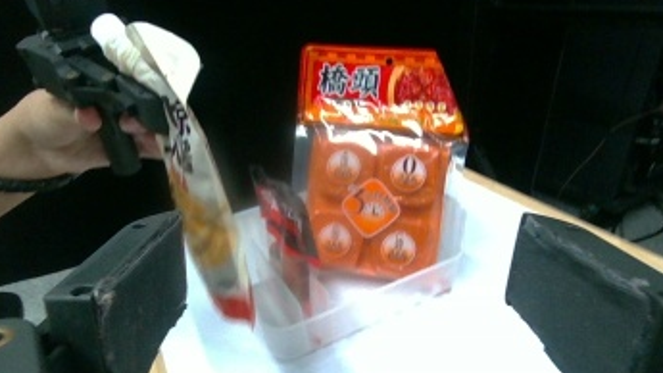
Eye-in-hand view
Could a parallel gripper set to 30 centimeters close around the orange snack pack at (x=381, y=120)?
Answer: yes
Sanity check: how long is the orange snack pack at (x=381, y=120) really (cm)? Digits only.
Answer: 24.0
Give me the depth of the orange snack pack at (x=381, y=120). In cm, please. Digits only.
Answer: 44.2
